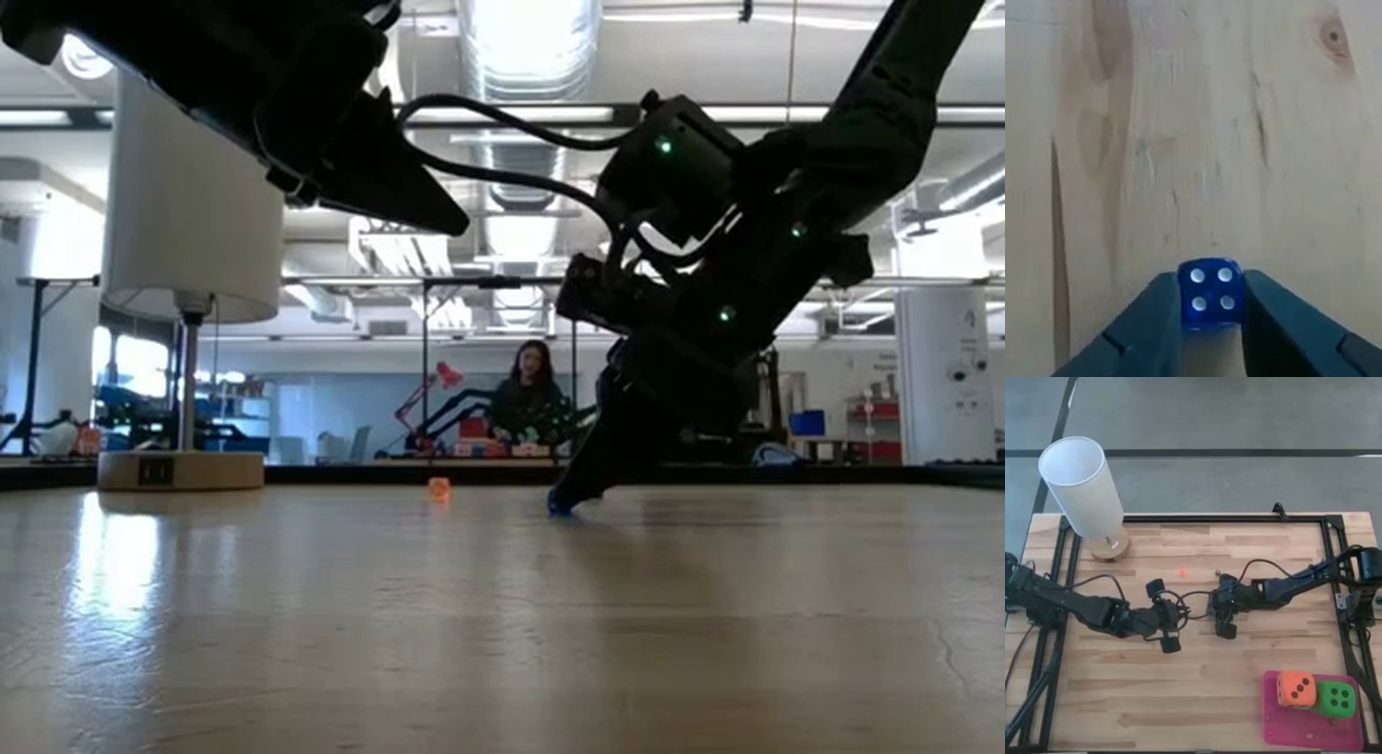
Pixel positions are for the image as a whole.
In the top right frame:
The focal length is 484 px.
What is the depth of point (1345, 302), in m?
0.116
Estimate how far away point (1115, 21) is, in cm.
14.2
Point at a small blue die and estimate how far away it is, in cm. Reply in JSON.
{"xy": [1207, 297], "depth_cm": 10.4}
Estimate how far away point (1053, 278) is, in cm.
11.4
